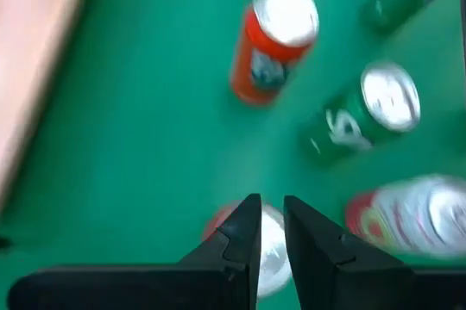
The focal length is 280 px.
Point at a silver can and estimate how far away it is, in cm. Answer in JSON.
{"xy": [424, 215], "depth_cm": 21.3}
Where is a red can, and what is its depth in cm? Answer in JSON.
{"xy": [280, 25], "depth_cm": 22.4}
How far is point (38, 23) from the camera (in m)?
0.261
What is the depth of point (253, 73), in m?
0.266
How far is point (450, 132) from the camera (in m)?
0.383
